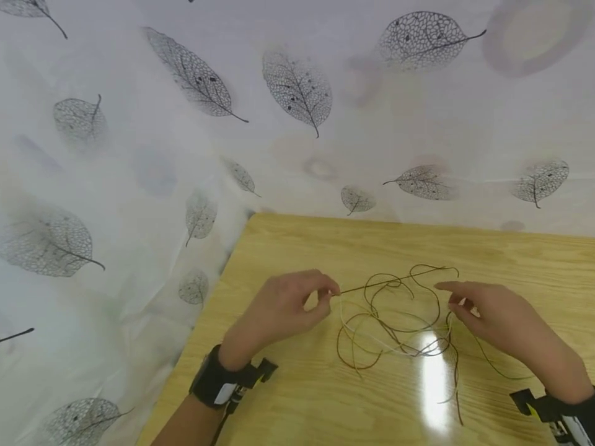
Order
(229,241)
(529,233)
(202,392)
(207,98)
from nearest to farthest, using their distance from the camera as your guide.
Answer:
(202,392) < (207,98) < (529,233) < (229,241)

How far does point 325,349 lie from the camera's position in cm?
53.2

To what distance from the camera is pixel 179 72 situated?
1.524ft

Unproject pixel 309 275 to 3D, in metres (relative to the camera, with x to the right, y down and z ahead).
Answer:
(0.017, 0.080, 0.407)

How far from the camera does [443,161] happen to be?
1.542 ft

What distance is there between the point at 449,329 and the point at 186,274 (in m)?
0.492

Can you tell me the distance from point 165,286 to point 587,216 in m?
0.776

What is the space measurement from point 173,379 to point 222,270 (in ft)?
0.799

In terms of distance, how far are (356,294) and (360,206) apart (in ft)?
0.698

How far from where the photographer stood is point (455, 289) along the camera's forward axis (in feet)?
1.285

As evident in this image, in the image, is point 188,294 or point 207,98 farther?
point 188,294

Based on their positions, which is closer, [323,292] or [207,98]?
[323,292]

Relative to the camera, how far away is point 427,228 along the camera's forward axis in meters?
0.621

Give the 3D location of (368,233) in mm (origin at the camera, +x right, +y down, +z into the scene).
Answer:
(164, 28, 664)

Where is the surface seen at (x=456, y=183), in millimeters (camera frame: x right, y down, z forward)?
(290, -80, 506)

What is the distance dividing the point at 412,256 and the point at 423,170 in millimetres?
203

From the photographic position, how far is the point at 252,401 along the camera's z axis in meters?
0.515

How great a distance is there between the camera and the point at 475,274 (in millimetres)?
534

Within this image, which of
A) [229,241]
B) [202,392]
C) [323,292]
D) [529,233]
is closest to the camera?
[202,392]

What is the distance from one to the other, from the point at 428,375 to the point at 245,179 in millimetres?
548

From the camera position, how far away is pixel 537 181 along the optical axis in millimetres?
444

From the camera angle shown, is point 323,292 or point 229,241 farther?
point 229,241

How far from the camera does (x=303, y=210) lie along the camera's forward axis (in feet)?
2.385
